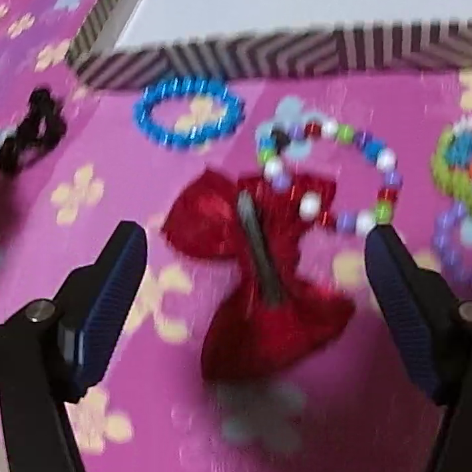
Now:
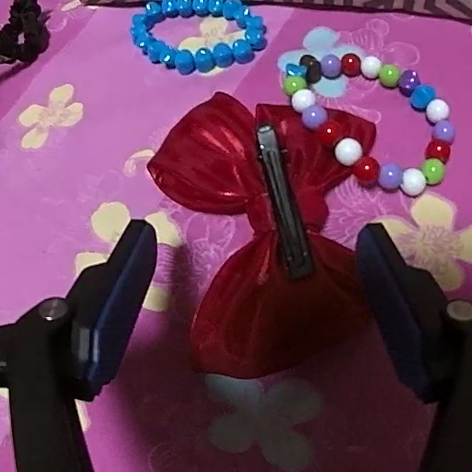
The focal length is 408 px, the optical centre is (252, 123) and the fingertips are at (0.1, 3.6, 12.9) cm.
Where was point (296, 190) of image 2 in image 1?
[271, 241]
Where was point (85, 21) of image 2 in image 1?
[94, 109]
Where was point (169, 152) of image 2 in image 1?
[175, 217]
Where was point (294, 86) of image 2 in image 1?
[266, 157]
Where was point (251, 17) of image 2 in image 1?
[230, 96]
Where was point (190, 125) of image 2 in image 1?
[189, 195]
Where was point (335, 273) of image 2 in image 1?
[304, 304]
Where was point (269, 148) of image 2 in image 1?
[248, 211]
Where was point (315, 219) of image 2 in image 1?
[288, 262]
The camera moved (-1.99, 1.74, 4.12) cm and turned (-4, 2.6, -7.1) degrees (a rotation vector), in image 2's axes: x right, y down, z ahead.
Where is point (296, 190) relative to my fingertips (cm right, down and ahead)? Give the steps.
Same point in image 1: (271, 241)
Lens distortion: small
Without the rotation = (271, 241) rotated by (4, -2.6, 7.1) degrees = (240, 211)
Parallax in x = 240 - 296 = -56 px
Pixels from centre = 240 - 252 = -12 px
Depth = (focal length * move right - pixels from centre * move ahead) / parallax = (408 * (-1.99) - (-12) * 4.12) / (-56) = (-811.92 - (-49.44)) / (-56) = -762.48 / (-56) = 13.6 cm
Right of the camera = (x - centre x) * depth / focal length = (296 - 252) * 13.6 / 408 = 1.5 cm
Down from the camera = (y - centre y) * depth / focal length = (190 - 123) * 13.6 / 408 = 2.2 cm
From the fingertips = (right, down, depth) - fingertips = (1.5, 2.2, 13.6) - (0.1, 3.6, 12.9) = (1.4, -1.4, 0.7) cm
Between the fingers? maybe
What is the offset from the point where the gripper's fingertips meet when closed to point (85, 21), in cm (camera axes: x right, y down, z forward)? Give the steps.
Same point in image 1: (94, 109)
Lens distortion: too large to triangulate
Depth by eye ~ 22.8 cm
Right of the camera ~ -10.1 cm
Down from the camera ~ -6.2 cm
From the fingertips = (right, down, depth) - fingertips = (-10.1, -6.2, 22.8) - (0.1, 3.6, 12.9) = (-10.2, -9.8, 9.9) cm
Between the fingers? no
